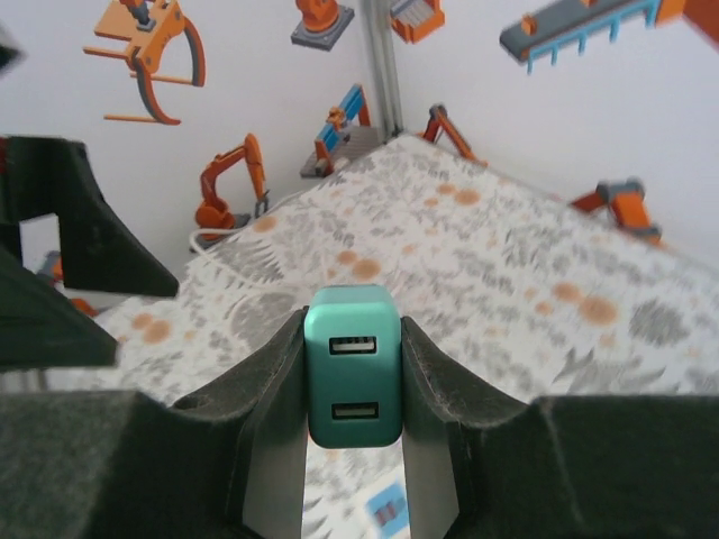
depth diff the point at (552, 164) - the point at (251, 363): 556 mm.
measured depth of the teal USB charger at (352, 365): 116 mm.
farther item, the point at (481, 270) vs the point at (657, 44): The point at (481, 270).
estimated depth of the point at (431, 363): 98 mm.
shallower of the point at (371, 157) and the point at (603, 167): The point at (603, 167).
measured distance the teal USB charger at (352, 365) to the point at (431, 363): 25 mm.
